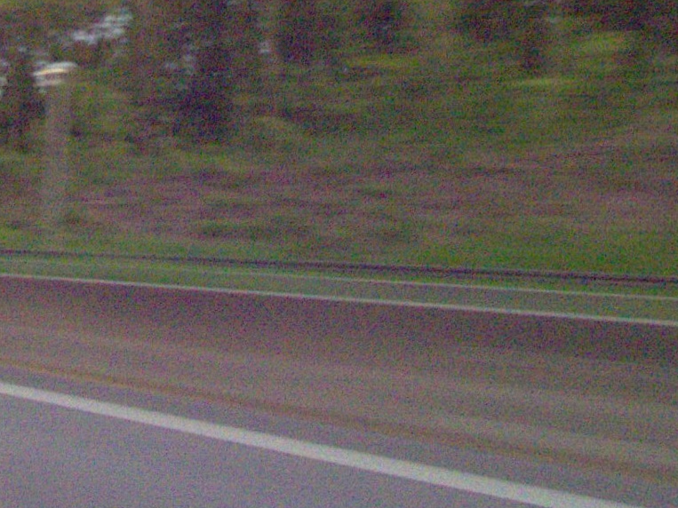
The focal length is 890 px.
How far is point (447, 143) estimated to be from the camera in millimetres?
36326

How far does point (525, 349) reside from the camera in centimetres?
572

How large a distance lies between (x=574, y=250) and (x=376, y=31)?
45.8 m

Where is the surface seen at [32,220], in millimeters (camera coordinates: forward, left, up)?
(42863, 15388, 1576)

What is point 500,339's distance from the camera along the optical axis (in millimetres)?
5820

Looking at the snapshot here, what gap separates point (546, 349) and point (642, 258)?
22.4 meters

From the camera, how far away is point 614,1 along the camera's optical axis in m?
67.0

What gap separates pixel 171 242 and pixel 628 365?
106 feet

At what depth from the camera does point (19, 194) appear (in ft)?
151

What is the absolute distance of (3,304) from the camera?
26.8ft

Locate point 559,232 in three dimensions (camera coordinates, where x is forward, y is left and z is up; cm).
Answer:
(2912, -646, 69)

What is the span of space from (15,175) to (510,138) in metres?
26.2

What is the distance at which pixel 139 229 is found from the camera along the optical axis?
3874 cm

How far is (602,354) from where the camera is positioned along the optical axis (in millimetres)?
5558

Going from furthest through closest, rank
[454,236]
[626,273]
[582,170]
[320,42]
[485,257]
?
[320,42], [582,170], [454,236], [485,257], [626,273]

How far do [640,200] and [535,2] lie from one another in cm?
3505

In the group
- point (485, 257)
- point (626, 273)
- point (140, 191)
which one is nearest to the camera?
point (626, 273)

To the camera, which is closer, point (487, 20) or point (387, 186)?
point (387, 186)

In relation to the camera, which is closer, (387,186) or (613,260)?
(613,260)

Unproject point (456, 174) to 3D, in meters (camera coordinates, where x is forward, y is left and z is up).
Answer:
(35.00, -4.21, 2.94)

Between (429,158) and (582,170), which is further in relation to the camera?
(429,158)

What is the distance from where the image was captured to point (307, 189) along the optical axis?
37693 millimetres

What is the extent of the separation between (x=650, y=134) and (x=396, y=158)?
363 inches
